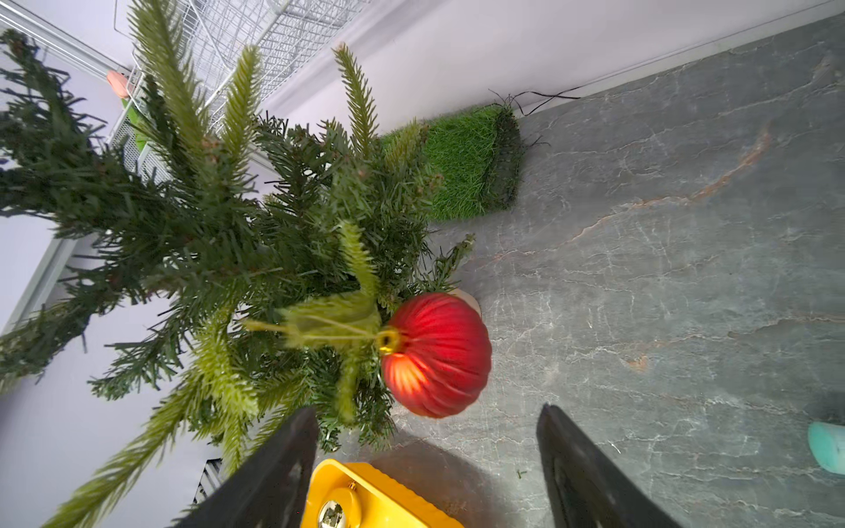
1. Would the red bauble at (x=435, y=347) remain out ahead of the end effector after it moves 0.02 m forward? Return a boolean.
true
